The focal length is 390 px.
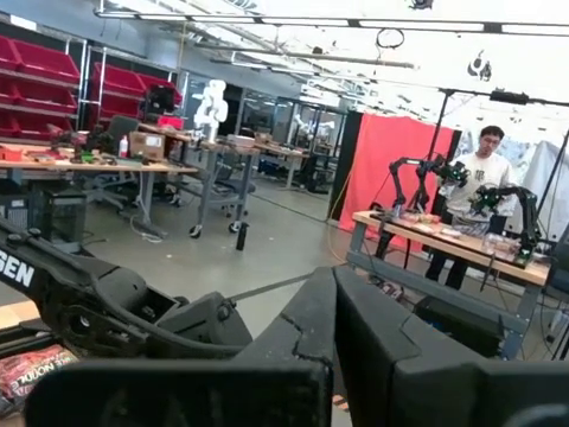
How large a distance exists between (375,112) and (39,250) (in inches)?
218.35

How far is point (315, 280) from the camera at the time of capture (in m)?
0.094

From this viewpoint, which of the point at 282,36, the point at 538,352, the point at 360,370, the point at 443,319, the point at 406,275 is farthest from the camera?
the point at 282,36

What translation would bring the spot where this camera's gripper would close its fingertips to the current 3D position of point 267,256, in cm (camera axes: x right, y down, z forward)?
(-17.8, 40.0, 361.2)

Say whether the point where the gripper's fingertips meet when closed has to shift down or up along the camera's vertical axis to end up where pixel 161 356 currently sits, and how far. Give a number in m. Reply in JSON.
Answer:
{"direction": "down", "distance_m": 0.098}

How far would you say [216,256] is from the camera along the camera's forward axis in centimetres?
346.1

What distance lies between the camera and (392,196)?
15.616 ft

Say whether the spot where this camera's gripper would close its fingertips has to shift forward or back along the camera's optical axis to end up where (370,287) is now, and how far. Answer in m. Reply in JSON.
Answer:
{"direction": "back", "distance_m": 0.020}

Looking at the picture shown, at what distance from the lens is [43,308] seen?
0.327m

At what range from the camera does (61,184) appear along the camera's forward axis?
2.812 meters

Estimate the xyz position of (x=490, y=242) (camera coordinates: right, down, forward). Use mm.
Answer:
(1351, 191, 2479)

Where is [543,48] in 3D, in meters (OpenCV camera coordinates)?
(2.738, -1.748, 3.970)

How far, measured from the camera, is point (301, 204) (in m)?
5.870

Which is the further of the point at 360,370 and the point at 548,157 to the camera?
the point at 548,157

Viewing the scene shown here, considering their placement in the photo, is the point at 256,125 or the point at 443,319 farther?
the point at 256,125

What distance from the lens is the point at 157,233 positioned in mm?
3605

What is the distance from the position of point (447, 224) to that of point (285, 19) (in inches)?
102.89

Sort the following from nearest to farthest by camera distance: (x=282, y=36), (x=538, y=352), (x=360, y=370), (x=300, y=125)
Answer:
1. (x=360, y=370)
2. (x=538, y=352)
3. (x=282, y=36)
4. (x=300, y=125)

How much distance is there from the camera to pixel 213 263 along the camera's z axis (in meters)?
3.310

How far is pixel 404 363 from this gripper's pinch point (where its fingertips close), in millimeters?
53

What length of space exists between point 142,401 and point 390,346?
0.040m

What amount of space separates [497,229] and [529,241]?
31.3 cm

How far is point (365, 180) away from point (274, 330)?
511.8cm

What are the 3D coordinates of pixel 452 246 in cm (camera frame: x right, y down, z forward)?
(101.9, 19.8, 230.1)

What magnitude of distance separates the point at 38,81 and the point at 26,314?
145.77 inches

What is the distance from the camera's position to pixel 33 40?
3.690m

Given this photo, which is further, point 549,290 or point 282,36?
point 282,36
